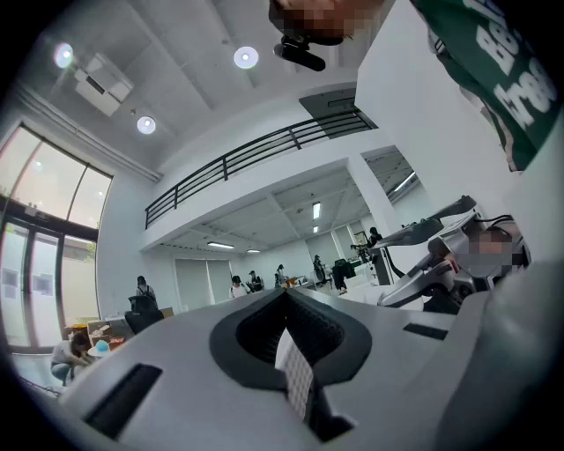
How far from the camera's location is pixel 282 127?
2.525 m

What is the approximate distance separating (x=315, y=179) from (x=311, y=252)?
4.145m

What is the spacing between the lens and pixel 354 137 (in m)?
1.840

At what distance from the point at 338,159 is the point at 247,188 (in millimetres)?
1466

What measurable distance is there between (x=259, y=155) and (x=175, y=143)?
128.61 inches

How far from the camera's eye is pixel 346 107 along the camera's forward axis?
357.4 cm

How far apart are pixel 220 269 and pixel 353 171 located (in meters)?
6.067

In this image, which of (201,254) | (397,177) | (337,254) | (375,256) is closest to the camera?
(375,256)

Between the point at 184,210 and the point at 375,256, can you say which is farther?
the point at 184,210

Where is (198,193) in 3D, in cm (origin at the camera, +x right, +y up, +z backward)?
(-177.8, 66.1, -248.6)

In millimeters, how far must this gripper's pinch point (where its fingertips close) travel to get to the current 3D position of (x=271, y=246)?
6173

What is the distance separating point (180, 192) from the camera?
2.649 meters

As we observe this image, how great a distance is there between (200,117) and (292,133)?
304.8 cm

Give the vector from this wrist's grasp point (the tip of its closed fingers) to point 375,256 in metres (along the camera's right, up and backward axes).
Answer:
(0.863, -0.250, -0.989)

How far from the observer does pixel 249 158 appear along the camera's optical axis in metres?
2.378

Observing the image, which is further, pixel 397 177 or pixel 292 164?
pixel 397 177

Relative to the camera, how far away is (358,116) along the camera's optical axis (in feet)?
6.939

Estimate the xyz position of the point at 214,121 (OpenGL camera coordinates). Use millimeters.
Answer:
(-1948, 2936, -2957)

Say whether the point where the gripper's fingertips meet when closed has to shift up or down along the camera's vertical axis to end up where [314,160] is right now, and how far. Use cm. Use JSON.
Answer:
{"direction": "up", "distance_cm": 102.3}

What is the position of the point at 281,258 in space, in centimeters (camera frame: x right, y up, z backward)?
(-9.6, -155.4, -601.4)

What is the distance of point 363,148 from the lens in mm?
1765

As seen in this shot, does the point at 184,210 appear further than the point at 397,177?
No

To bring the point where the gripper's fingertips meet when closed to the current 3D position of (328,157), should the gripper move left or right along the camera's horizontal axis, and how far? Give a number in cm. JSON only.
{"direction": "right", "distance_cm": 66.8}

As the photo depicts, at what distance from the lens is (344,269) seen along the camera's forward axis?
335.2 centimetres

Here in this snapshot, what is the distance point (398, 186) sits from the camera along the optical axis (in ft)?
12.608

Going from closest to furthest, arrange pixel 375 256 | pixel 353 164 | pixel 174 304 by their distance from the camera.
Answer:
pixel 375 256, pixel 353 164, pixel 174 304

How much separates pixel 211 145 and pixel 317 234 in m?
5.363
